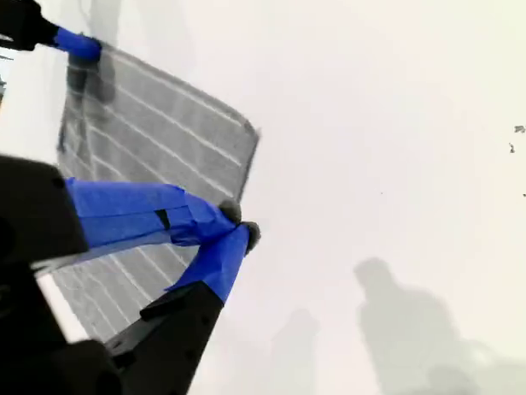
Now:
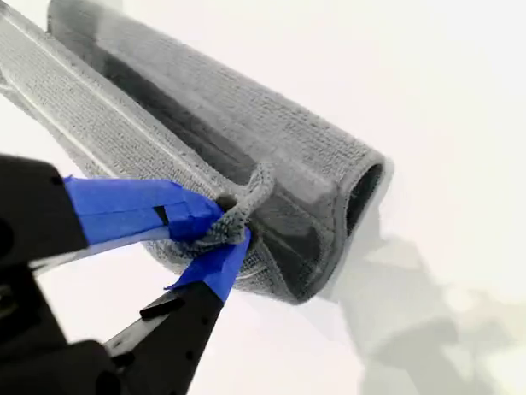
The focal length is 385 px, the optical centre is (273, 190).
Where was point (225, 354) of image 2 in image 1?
out of view
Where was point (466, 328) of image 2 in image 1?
out of view
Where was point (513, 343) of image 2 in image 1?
out of view
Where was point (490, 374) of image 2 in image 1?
out of view
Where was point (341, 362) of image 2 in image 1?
out of view
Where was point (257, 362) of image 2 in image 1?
out of view
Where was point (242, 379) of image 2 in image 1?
out of view
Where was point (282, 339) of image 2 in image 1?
out of view
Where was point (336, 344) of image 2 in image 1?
out of view
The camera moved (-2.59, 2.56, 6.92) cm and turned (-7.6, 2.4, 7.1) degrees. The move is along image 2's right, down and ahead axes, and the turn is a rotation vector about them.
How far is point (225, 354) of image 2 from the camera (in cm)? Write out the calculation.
In image 1: out of view, so can't triangulate
Depth: about 28.0 cm
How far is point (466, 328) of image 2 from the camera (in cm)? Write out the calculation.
In image 1: out of view, so can't triangulate
Depth: about 16.6 cm
